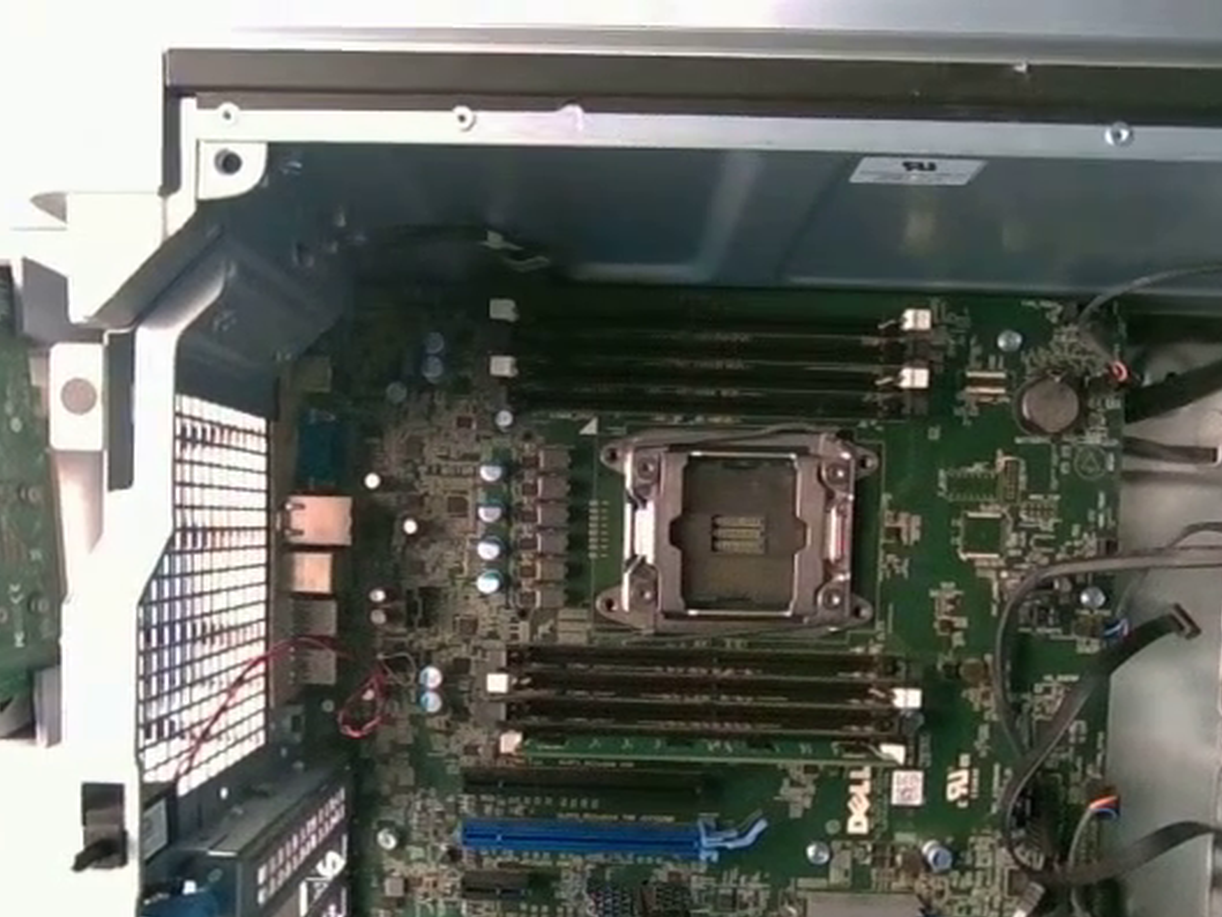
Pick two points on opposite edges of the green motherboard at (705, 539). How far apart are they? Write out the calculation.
Real span: about 22.7 cm
Edge pixels: (687, 888), (718, 291)
Span in the image = sqrt((718 - 687)^2 + (888 - 291)^2) = 598 px
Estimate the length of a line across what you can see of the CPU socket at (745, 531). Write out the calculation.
Real span: about 8.3 cm
Edge pixels: (627, 531), (851, 531)
Span in the image = 851 - 627 = 224 px
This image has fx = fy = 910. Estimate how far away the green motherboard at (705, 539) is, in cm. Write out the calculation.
Depth = focal length * real span / span in the image = 910 * 22.7 / 598 = 34.5 cm
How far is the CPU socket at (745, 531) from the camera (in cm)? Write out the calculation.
Depth = focal length * real span / span in the image = 910 * 8.3 / 224 = 33.7 cm
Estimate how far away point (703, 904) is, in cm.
35.0
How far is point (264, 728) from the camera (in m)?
0.31
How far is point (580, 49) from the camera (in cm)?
18.9
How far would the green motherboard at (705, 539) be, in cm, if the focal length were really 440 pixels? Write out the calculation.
Depth = focal length * real span / span in the image = 440 * 22.7 / 598 = 16.7 cm
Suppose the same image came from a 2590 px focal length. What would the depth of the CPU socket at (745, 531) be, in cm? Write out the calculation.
Depth = focal length * real span / span in the image = 2590 * 8.3 / 224 = 96.0 cm
